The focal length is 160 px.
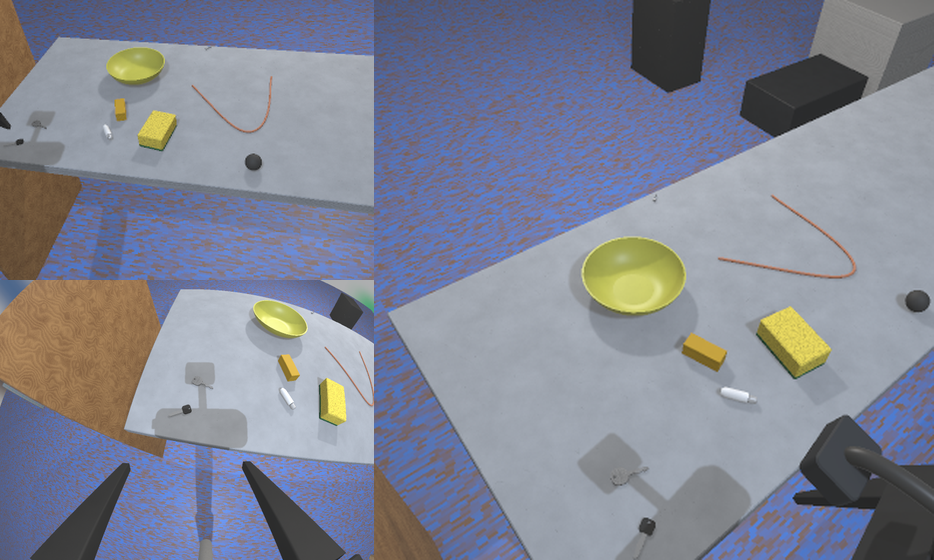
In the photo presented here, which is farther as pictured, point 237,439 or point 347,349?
point 347,349

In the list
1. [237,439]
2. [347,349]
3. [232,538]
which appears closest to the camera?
[237,439]

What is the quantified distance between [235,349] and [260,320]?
12.0 cm

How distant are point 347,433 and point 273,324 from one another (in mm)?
392

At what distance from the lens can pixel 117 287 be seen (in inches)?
14.42

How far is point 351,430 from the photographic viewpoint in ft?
0.925

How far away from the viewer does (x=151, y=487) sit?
1.158m

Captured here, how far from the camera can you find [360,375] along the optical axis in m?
0.324

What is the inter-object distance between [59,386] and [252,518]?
1.323 metres

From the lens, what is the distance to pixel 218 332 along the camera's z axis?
415mm

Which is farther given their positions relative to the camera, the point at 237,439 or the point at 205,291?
the point at 205,291

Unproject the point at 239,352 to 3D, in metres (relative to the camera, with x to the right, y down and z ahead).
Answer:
(0.137, -0.174, 0.385)

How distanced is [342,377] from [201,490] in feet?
3.544

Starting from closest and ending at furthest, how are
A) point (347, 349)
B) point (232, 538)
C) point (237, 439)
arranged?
point (237, 439)
point (347, 349)
point (232, 538)

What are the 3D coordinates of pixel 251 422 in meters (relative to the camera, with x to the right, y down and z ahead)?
(0.135, 0.005, 0.325)

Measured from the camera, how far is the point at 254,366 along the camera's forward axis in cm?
36.7

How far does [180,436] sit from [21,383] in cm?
34.3

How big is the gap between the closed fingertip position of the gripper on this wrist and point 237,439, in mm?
200

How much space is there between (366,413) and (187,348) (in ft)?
1.937

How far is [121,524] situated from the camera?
1076 millimetres

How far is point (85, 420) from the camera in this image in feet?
1.304

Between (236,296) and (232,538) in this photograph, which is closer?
(236,296)

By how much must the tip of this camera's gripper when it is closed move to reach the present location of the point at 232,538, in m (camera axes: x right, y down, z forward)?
(0.338, 0.841, 0.820)

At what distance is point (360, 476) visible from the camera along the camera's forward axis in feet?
2.978

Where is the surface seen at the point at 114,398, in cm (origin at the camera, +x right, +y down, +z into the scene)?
(-24.8, -7.3, 52.3)

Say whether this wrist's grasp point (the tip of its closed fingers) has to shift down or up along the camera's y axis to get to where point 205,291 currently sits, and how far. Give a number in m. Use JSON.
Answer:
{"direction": "up", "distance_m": 0.548}
